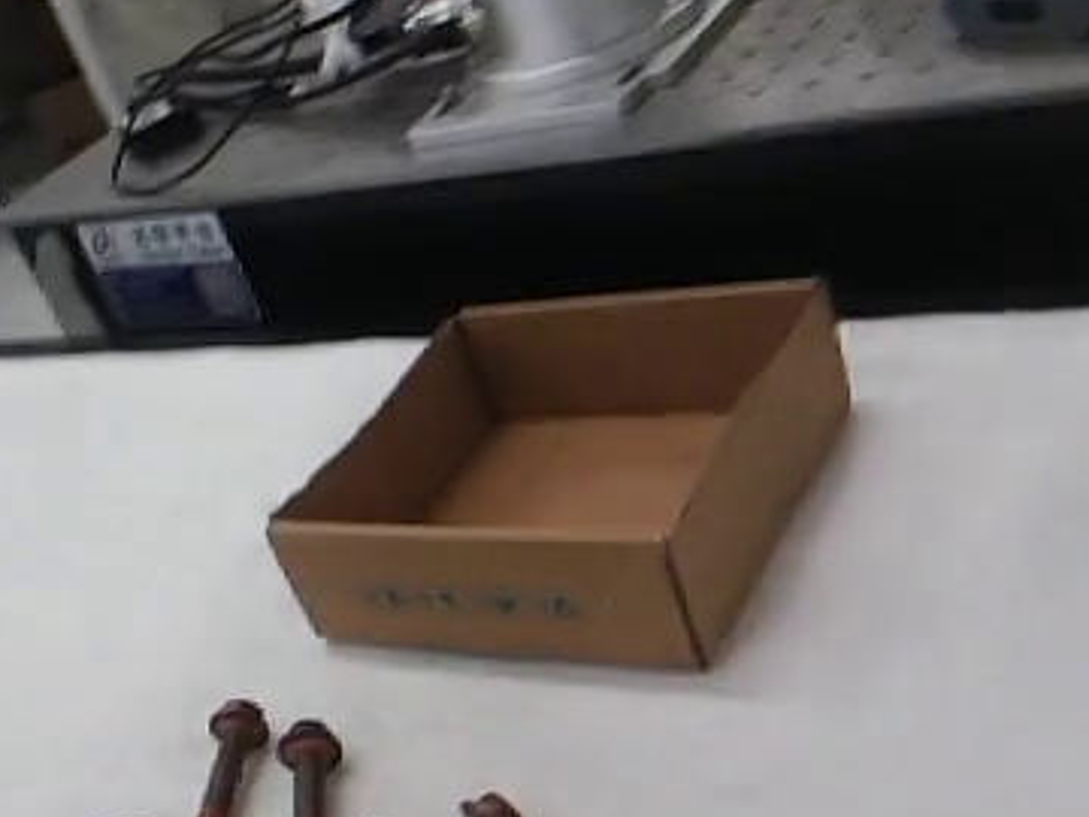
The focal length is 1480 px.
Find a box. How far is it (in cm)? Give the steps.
Location: (497, 603)
Edges: (274, 515), (823, 467)
Size in pixels = √((823 − 274)² + (515 − 467)²) = 551 px
Physical size ≈ 18.2 cm
Distance = focal length × physical size / size in pixels = 1480 × 18.2 / 551 = 48.9 cm
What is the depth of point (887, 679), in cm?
40.3
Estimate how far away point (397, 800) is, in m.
0.435
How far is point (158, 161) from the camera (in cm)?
87.6
